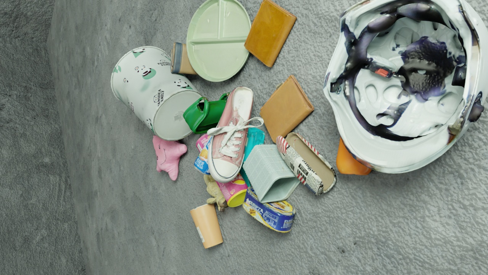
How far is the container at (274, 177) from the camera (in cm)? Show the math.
Edges: (253, 147), (287, 198)
Physical span parallel to the image plane ≈ 14.4 cm
Apparent span = sqrt((287 - 253)^2 + (198 - 147)^2) = 61 px
Focal length ≈ 350 px
Distance from the camera = focal length * physical span / apparent span = 350 * 14.4 / 61 = 82.6 cm
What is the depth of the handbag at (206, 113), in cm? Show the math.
Edges: (185, 120), (229, 92)
Physical span parallel to the image plane ≈ 14.7 cm
Apparent span = sqrt((229 - 185)^2 + (120 - 92)^2) = 52 px
Distance from the camera = focal length * physical span / apparent span = 350 * 14.7 / 52 = 98.9 cm
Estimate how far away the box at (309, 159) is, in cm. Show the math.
Edges: (279, 135), (329, 190)
Physical span parallel to the image plane ≈ 16.0 cm
Apparent span = sqrt((329 - 279)^2 + (190 - 135)^2) = 74 px
Distance from the camera = focal length * physical span / apparent span = 350 * 16.0 / 74 = 75.7 cm
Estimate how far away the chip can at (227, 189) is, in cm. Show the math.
Edges: (196, 142), (243, 201)
Physical span parallel to the image plane ≈ 20.8 cm
Apparent span = sqrt((243 - 196)^2 + (201 - 142)^2) = 75 px
Distance from the camera = focal length * physical span / apparent span = 350 * 20.8 / 75 = 97.1 cm
